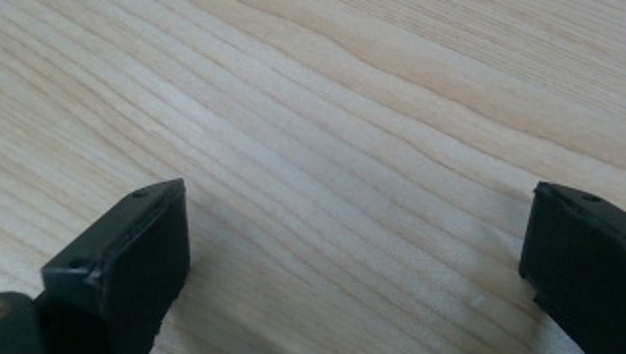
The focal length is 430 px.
* **depth reading for the point at (452,78):** 6 inches
* **depth reading for the point at (476,345):** 4 inches
* **depth reading for the point at (591,40):** 6 inches
* **depth reading for the point at (347,246):** 5 inches
* **depth reading for the point at (397,56):** 6 inches
* **depth reading for the point at (119,186):** 5 inches
